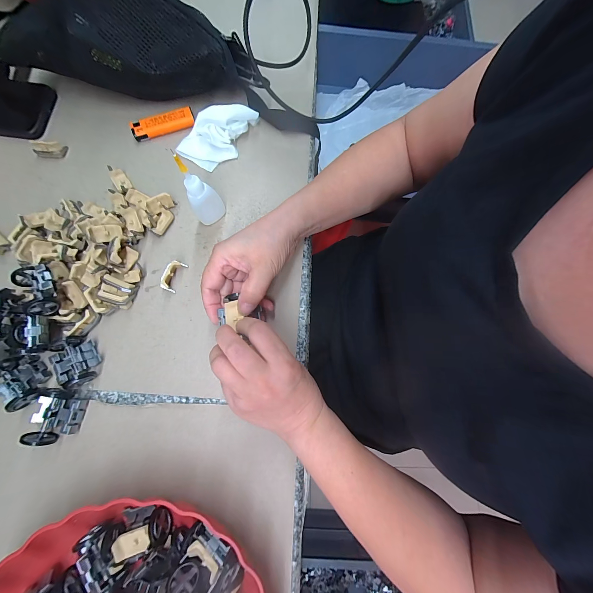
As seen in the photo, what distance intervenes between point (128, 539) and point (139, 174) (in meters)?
0.391

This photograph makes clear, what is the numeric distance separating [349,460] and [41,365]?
1.077 feet

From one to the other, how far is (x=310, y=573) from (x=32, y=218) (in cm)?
100.1

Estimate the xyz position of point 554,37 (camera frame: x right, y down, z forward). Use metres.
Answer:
(0.143, -0.143, 0.142)

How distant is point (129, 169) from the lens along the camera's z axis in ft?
1.102

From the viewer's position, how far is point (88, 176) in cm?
33.4

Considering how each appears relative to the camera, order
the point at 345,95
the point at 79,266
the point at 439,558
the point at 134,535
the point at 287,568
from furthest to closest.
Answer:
the point at 345,95 > the point at 79,266 > the point at 287,568 > the point at 134,535 > the point at 439,558

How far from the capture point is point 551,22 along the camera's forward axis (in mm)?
143

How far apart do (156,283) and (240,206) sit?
0.137 metres

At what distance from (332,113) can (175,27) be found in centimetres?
45.4

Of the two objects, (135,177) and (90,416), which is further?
(135,177)

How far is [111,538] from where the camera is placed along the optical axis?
23.2cm

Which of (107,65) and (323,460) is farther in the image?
(107,65)

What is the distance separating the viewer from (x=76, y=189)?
33.0 cm

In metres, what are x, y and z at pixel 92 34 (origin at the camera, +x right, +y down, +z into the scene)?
(-0.220, -0.283, 0.278)

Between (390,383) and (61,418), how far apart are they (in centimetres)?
32.9

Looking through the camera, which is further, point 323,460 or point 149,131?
point 149,131

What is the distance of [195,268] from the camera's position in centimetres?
30.5

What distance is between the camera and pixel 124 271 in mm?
290

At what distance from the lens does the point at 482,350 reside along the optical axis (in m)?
0.159

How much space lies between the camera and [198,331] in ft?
0.949

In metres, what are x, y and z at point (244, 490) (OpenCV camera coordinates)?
(-0.051, 0.191, 0.253)

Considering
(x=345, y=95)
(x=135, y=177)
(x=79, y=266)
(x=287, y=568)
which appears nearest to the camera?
(x=287, y=568)
